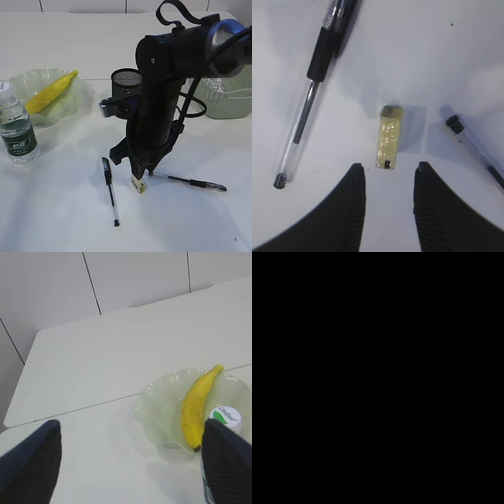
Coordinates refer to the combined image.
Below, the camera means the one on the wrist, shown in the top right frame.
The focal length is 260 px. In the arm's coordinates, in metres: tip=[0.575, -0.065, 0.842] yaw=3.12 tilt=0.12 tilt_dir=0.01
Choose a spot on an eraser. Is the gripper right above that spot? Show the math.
Eraser: at (389, 136)
Where the gripper would land: (392, 142)
Offset right in the image ≈ -0.002 m
Offset up in the image ≈ 0.003 m
Image right, in the arm's axes = (cos(yaw), sin(yaw)) = (cos(3.12), sin(3.12)) = (-1.000, 0.022)
Image up, in the arm's axes = (-sin(yaw), cos(yaw)) = (-0.022, -1.000)
Move = offset right × image right + offset up × image up = -0.002 × (-1.000, 0.022) + 0.003 × (-0.022, -1.000) = (0.002, -0.003) m
New position = tip + move = (0.575, -0.065) + (0.002, -0.003) = (0.577, -0.068) m
Distance to move = √(0.002² + (-0.003)²) = 0.004 m
Lined up (within 0.02 m)? 0.004 < 0.02, so yes
